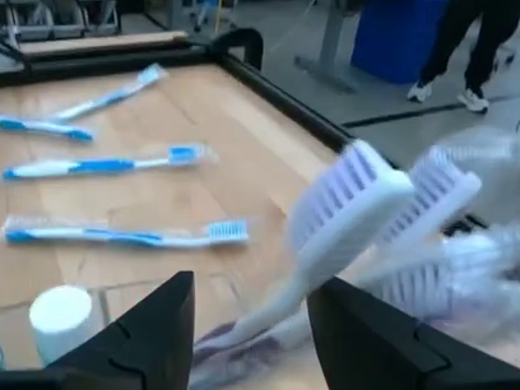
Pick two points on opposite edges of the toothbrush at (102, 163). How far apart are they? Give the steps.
True size ≈ 19.7 cm
Opposite edges: (2, 174), (206, 153)
Size in the image = sqrt((206 - 2)^2 + (174 - 153)^2) = 205 px
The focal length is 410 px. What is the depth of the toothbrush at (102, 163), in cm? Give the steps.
Depth = focal length * true size / size in the image = 410 * 19.7 / 205 = 39.4 cm
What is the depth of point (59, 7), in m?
1.972
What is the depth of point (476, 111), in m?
2.623
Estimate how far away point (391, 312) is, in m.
0.077
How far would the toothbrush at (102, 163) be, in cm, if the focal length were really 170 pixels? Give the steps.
Depth = focal length * true size / size in the image = 170 * 19.7 / 205 = 16.3 cm
